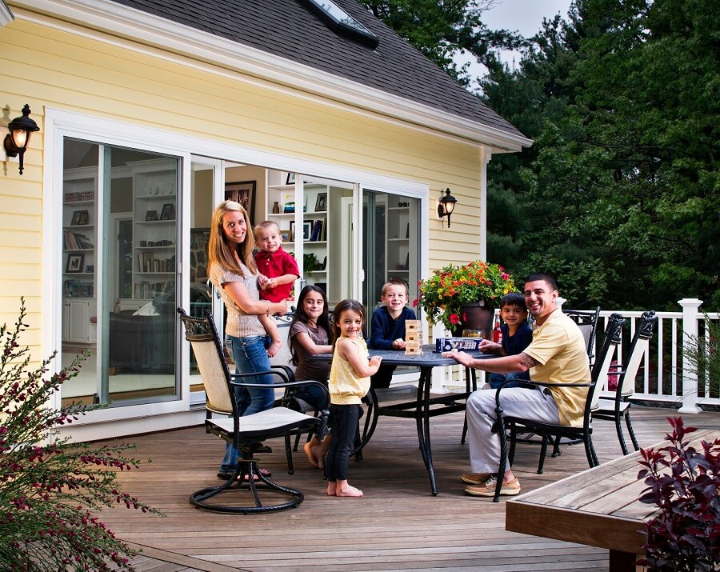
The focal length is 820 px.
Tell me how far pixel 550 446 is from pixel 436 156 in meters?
4.47

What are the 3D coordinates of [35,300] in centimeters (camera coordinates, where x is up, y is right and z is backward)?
(-10, -222, -563)

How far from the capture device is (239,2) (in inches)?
310

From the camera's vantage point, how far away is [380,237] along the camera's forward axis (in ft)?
29.4

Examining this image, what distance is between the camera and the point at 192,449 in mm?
5754

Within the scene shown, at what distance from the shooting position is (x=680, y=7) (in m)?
12.7

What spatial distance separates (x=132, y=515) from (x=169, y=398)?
2538mm

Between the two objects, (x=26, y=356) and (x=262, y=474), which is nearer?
(x=262, y=474)

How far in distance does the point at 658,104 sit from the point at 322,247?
7532 millimetres

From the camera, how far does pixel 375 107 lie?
8172 millimetres

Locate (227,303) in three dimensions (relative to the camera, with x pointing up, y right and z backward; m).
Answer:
(-0.10, -0.74, -4.58)

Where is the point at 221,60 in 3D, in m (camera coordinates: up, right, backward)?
(1.80, -1.11, -6.58)

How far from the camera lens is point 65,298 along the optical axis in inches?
230

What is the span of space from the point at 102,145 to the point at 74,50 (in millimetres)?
684

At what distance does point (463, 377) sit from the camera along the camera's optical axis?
10055 millimetres

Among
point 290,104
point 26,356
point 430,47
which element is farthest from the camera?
point 430,47

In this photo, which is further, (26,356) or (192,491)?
(26,356)

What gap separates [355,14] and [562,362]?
7.68 meters

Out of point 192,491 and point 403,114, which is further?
point 403,114

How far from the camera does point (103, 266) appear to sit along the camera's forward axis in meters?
6.07

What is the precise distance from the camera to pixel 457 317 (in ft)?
16.7

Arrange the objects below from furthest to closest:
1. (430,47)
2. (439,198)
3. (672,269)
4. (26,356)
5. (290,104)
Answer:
1. (430,47)
2. (672,269)
3. (439,198)
4. (290,104)
5. (26,356)

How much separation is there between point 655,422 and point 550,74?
1405 centimetres
